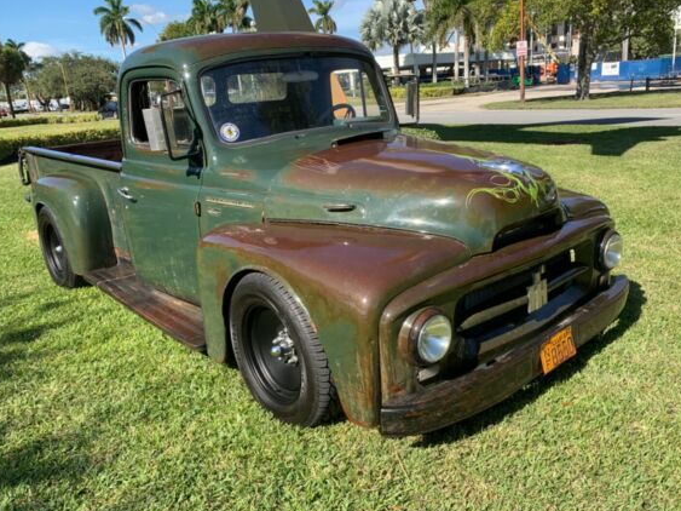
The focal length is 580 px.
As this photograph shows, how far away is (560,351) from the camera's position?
265 centimetres

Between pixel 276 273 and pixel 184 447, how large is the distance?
1.00 meters

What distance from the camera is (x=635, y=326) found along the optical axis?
3656 mm

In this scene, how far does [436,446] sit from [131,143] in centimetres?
266

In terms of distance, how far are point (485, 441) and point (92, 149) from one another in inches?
189

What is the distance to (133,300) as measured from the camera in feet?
12.5

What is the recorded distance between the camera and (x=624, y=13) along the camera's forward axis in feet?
76.3

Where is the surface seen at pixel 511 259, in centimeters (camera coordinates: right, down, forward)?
(73, 2, 247)

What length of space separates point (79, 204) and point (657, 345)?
3.99 m

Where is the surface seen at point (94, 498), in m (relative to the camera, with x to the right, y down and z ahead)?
(-1.04, 1.03, 2.46)

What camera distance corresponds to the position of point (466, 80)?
139 feet

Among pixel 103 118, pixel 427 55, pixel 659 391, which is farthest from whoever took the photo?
pixel 427 55

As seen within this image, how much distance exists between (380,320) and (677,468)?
1464mm

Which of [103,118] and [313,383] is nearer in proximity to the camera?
[313,383]

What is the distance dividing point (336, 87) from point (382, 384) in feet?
6.91

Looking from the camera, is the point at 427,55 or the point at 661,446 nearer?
the point at 661,446

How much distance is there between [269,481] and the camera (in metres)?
2.50

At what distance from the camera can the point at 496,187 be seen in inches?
102

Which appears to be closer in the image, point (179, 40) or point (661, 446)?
point (661, 446)

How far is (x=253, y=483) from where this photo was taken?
249 centimetres

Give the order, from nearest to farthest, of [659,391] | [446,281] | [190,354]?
[446,281] < [659,391] < [190,354]

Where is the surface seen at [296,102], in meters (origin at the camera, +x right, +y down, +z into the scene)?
(-0.25, -0.88, 3.37)

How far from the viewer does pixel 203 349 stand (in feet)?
10.4
